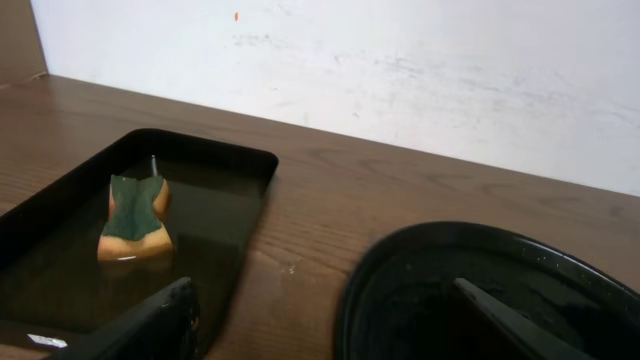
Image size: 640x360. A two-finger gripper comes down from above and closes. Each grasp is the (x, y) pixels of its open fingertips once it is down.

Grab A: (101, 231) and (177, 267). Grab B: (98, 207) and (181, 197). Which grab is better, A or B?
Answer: B

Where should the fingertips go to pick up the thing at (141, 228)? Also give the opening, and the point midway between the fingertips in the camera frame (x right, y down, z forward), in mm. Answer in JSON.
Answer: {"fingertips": [[96, 224], [172, 221]], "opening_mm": 66, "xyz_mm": [-182, 41, 313]}

